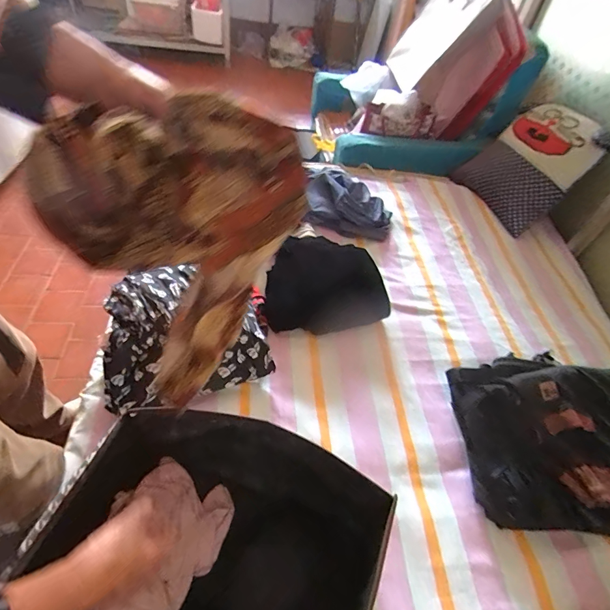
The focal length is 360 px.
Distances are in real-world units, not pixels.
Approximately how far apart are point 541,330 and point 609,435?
0.332m

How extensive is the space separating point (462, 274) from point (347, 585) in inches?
30.61

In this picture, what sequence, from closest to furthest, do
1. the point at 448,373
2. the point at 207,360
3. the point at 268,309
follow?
1. the point at 207,360
2. the point at 448,373
3. the point at 268,309

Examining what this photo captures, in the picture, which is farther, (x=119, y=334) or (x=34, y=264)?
(x=34, y=264)

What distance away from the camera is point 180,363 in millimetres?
485

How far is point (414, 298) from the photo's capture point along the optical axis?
0.936m

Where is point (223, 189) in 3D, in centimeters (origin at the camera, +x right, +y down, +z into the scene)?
(-8.1, -11.4, 36.2)

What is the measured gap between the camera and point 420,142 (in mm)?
1368

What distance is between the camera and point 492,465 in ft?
2.120

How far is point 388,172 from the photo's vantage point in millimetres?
1282

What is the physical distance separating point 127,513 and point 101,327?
47.02 inches

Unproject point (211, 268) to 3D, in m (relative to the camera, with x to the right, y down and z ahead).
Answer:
(-0.109, -0.042, 0.426)

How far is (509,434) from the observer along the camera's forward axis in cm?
65.5

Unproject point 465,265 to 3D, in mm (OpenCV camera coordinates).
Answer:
(453, -111, 1028)

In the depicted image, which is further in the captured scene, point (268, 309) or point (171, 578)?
point (268, 309)

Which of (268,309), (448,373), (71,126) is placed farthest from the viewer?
(268,309)

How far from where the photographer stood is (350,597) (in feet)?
1.773

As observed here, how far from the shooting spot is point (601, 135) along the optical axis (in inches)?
38.52

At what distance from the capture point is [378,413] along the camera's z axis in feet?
2.392

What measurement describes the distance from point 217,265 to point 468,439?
1.892 ft

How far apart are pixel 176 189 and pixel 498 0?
1296 millimetres

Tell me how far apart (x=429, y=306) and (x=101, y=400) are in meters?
0.762
